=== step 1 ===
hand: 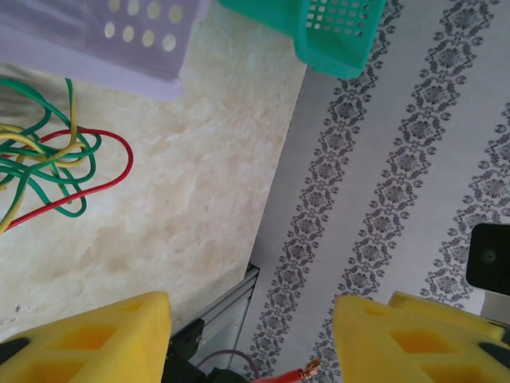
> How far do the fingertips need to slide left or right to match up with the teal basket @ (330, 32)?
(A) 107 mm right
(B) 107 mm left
A
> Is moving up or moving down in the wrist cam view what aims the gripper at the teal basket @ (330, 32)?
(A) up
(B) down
A
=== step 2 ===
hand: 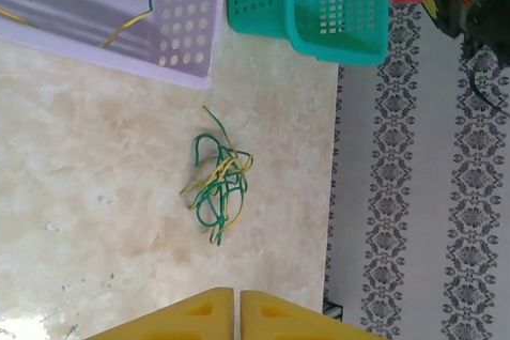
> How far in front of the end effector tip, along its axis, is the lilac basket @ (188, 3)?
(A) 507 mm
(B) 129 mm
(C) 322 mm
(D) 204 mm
C
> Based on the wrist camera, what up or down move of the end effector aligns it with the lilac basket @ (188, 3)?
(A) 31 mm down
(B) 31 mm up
B
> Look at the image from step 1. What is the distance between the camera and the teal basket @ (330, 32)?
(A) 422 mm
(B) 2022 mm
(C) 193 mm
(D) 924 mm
A
